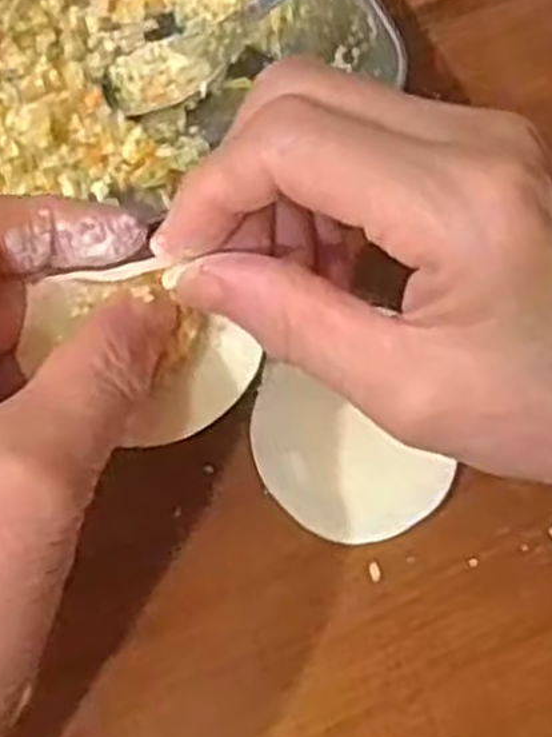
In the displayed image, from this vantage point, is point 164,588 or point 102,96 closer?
point 164,588

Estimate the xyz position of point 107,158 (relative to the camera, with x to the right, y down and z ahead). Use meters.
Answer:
(-0.056, -0.069, 0.310)

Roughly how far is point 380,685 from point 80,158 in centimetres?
18.2

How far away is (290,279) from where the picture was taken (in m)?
0.215

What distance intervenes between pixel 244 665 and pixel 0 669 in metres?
0.108

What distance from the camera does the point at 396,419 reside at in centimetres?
20.6

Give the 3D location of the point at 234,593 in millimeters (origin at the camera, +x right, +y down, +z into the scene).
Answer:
(-12, 61, 277)

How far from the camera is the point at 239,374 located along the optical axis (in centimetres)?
24.3

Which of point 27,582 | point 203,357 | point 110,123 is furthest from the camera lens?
point 110,123

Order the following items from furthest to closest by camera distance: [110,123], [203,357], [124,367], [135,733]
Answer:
1. [110,123]
2. [135,733]
3. [203,357]
4. [124,367]

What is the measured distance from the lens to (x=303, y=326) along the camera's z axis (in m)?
0.212

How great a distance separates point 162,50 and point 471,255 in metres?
0.180

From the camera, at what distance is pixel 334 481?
28.2 centimetres

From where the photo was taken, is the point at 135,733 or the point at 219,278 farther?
the point at 135,733

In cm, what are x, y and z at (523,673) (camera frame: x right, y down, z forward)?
(6.7, 8.1, 27.3)

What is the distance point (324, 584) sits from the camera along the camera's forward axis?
27.8 cm

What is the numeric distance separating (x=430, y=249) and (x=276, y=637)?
135 millimetres

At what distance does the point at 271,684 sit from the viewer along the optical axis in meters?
0.272

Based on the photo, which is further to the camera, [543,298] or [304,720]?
[304,720]

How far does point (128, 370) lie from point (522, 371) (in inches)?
3.21

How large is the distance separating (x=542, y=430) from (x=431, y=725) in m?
0.106

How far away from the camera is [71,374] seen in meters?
0.197

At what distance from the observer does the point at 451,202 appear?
0.593 ft
